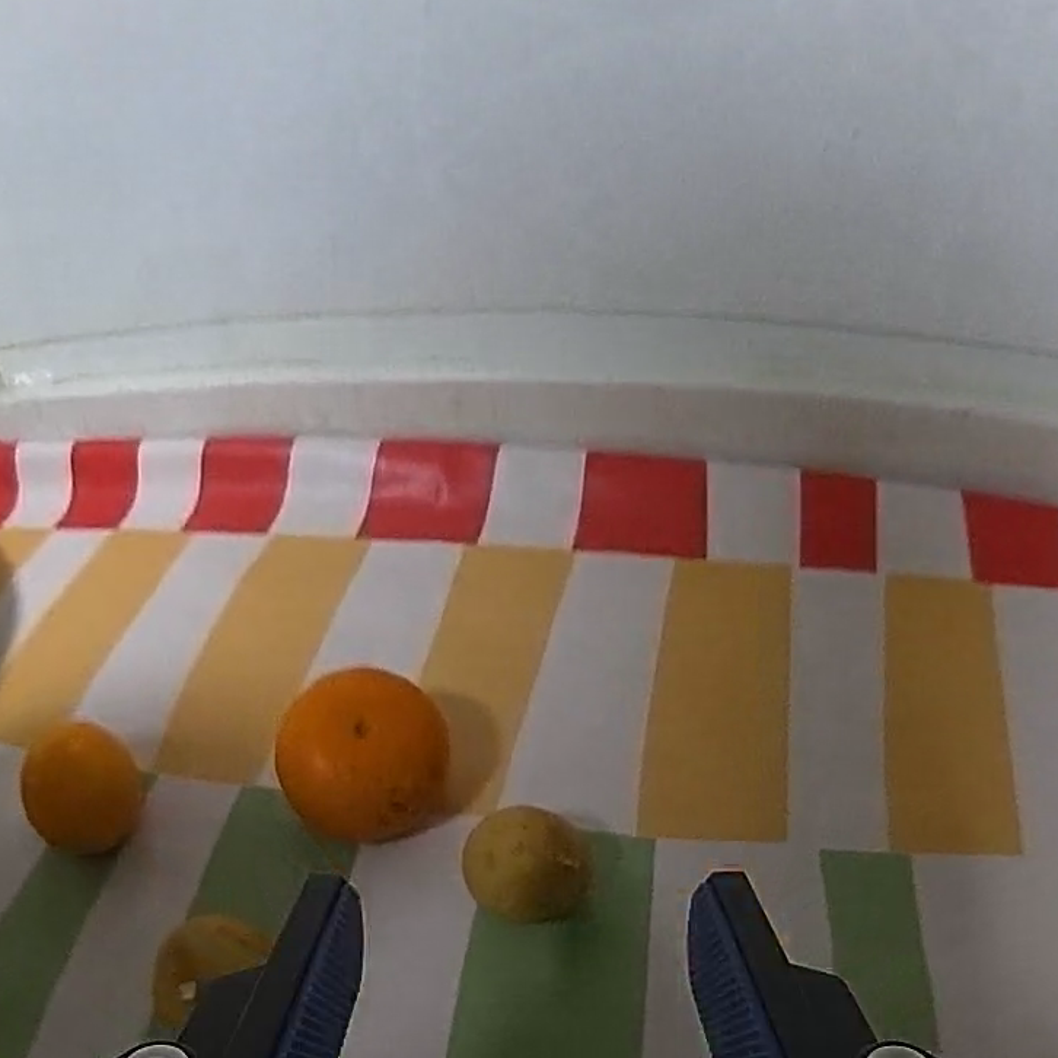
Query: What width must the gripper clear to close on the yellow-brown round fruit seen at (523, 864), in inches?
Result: Around 1.1 inches, I'd say.
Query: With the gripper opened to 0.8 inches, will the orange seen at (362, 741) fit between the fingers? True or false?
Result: False
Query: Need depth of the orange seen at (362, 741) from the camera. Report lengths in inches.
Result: Estimated at 7.8 inches.
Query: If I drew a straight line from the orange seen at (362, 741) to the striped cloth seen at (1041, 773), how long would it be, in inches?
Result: The distance is about 7.0 inches.
